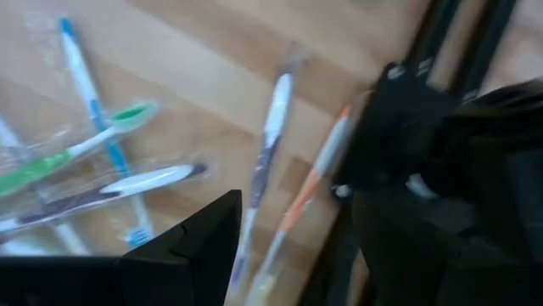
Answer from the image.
(1) Of the spot at (x=38, y=69) and the spot at (x=99, y=265), which has the smaller depth?
A. the spot at (x=99, y=265)
B. the spot at (x=38, y=69)
Solution: A
(2) How far is the spot at (x=464, y=21) from me, looking through this camera?
A. 26 centimeters
B. 37 centimeters
C. 18 centimeters
Solution: A
(3) Tell me how far it is between the spot at (x=99, y=265) and the spot at (x=464, y=21).
A. 18 centimeters
B. 34 centimeters
Solution: B
(4) Which is at a greater distance from the camera, the spot at (x=71, y=218) or the spot at (x=274, y=23)?
A. the spot at (x=274, y=23)
B. the spot at (x=71, y=218)
Solution: A
(5) Next, the distance between the spot at (x=274, y=23) and the spot at (x=82, y=19).
A. 3 centimeters
B. 29 centimeters
C. 14 centimeters
D. 7 centimeters
Solution: C
(6) Say the depth of the spot at (x=291, y=164).
A. 23 centimeters
B. 42 centimeters
Solution: A
